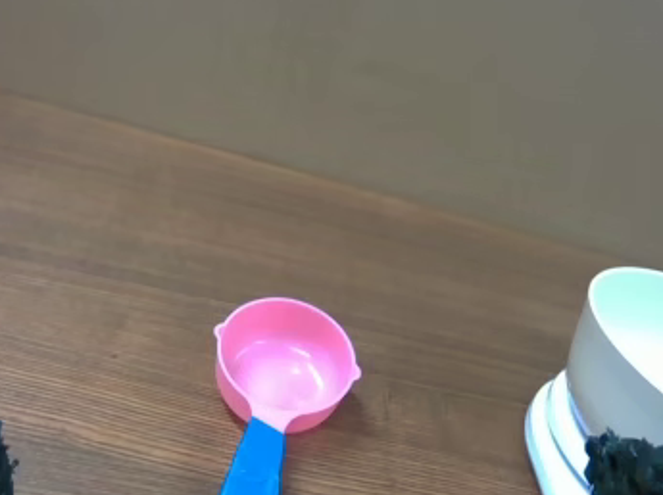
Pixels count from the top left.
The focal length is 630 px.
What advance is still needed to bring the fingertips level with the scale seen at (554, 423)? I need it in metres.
About 0.193 metres.
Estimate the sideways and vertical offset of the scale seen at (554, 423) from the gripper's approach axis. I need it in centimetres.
It's 13.2 centimetres right and 16.5 centimetres down.
